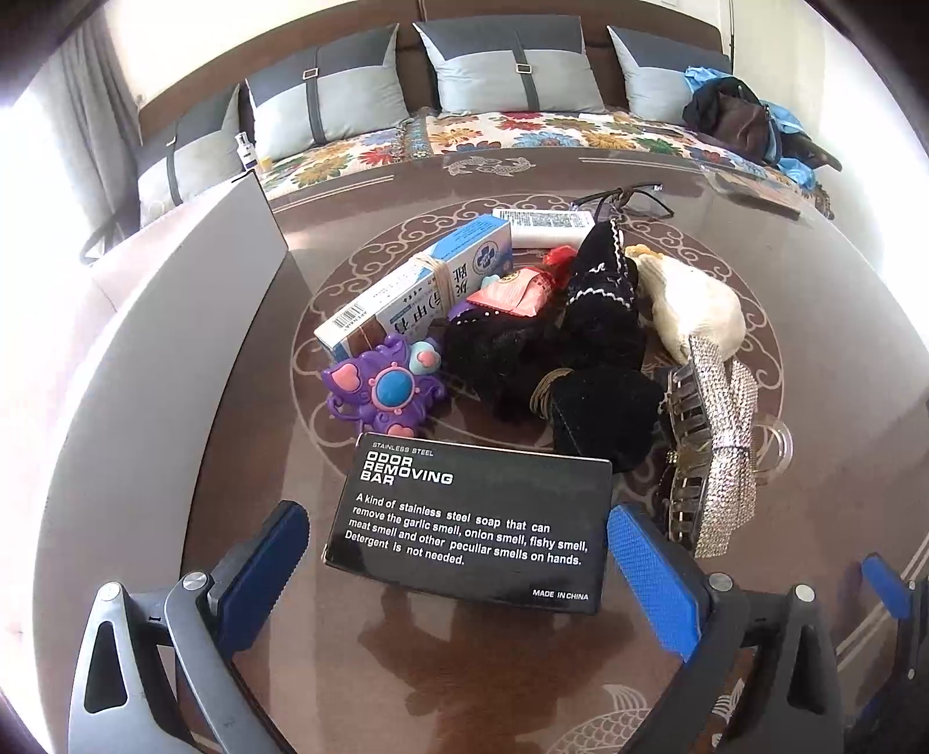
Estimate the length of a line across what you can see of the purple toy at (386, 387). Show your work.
Physical span ≈ 5.5 cm
Edges: (327, 401), (436, 377)
Apparent span = √((436 − 327)² + (401 − 377)²) = 112 px
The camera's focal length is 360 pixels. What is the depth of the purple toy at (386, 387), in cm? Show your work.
Distance from the camera = focal length × physical span ÷ apparent span = 360 × 5.5 ÷ 112 = 17.7 cm
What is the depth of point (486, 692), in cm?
11.1
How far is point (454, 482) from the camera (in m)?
0.13
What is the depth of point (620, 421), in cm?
13.0
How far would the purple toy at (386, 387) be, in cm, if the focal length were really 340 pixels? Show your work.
Distance from the camera = focal length × physical span ÷ apparent span = 340 × 5.5 ÷ 112 = 16.7 cm
